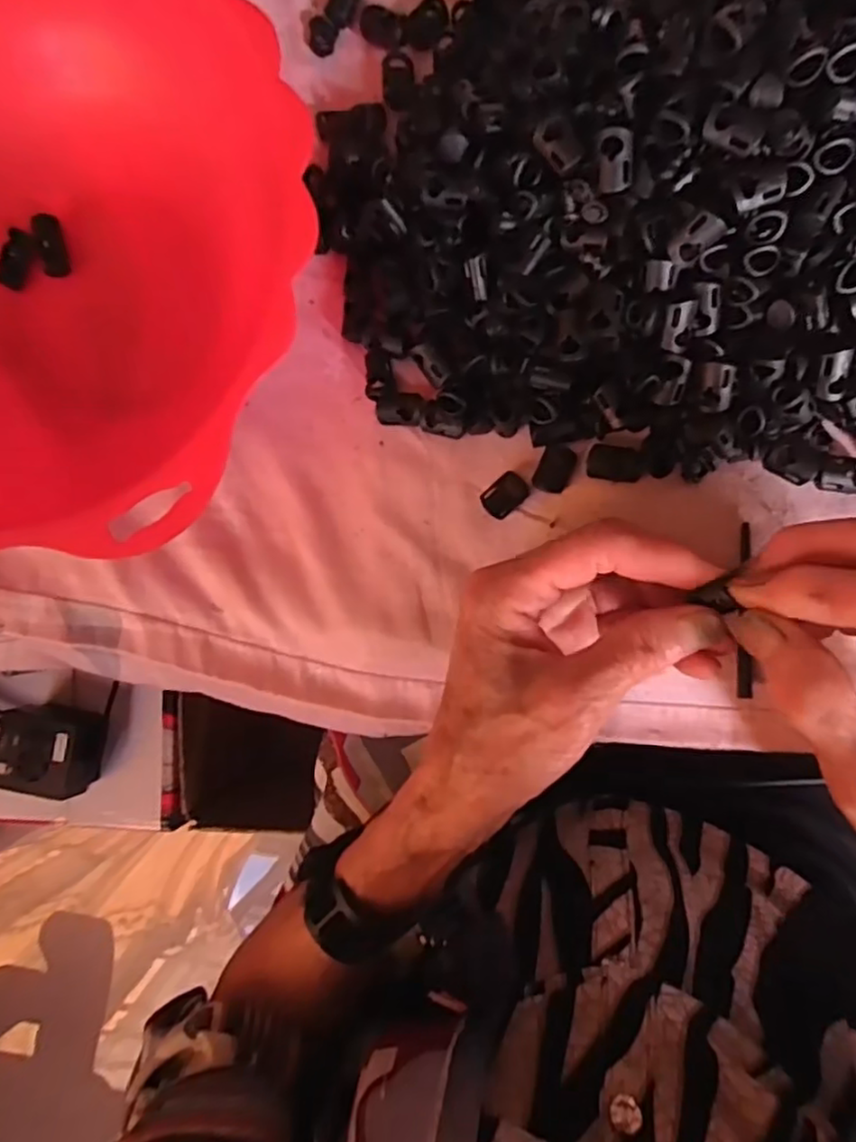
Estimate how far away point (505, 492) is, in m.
0.28
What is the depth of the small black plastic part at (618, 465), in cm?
27.8
